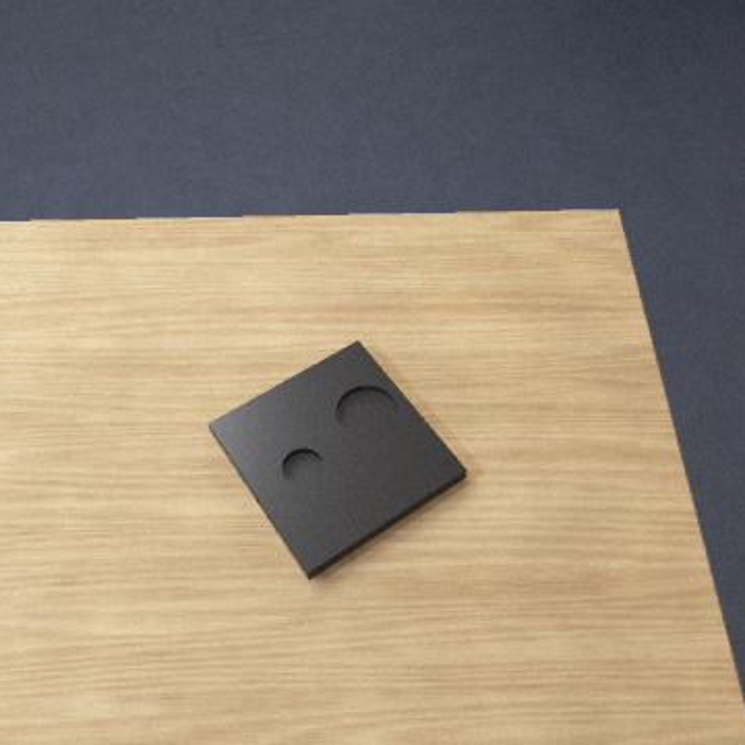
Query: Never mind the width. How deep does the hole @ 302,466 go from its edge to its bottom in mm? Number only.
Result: 7
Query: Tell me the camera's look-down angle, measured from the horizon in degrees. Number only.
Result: 56
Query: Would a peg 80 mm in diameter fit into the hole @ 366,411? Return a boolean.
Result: false
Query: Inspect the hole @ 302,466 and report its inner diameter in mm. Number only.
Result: 26
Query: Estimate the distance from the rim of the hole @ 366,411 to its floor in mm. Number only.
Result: 6
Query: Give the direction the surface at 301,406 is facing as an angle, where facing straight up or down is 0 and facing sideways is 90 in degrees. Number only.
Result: 0
